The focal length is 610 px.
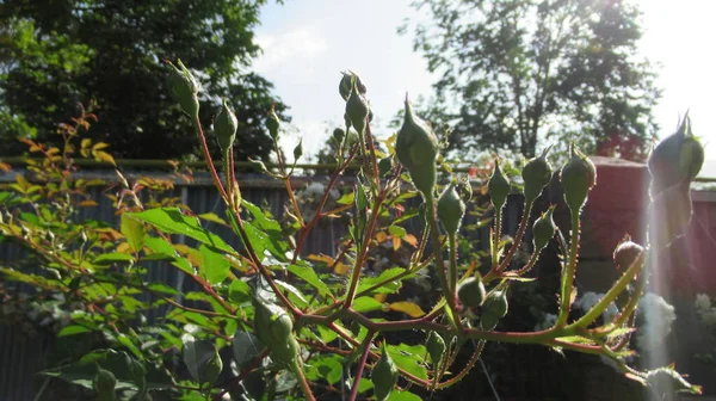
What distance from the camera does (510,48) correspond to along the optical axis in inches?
573

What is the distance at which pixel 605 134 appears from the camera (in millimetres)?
14820

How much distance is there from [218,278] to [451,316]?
417mm

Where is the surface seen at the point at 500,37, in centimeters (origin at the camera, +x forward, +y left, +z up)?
(1460, -343, 392)

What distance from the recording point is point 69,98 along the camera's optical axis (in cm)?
1110

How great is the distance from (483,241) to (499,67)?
1187 cm

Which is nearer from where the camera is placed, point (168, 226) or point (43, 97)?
point (168, 226)

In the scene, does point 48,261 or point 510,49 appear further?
point 510,49

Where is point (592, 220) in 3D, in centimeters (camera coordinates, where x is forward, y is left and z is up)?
(274, -106, -9)

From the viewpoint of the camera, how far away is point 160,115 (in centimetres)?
1135

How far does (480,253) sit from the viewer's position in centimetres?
257

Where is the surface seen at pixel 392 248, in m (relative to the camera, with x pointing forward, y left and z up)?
(2.45, -0.14, -0.19)

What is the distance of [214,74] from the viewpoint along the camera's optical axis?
1169 centimetres

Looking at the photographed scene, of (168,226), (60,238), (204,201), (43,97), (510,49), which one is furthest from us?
(510,49)

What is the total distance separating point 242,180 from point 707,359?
109 inches

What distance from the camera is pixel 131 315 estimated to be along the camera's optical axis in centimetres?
140

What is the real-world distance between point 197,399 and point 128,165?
11.7 feet

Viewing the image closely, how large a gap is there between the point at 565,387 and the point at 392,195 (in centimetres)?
211

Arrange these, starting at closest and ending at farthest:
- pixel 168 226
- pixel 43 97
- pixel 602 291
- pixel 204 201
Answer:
pixel 168 226 < pixel 602 291 < pixel 204 201 < pixel 43 97

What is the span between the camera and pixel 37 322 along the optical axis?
294 centimetres

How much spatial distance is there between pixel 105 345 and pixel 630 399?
77.8 inches

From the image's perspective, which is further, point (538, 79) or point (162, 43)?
point (538, 79)

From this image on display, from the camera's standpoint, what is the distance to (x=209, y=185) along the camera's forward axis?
12.8 ft
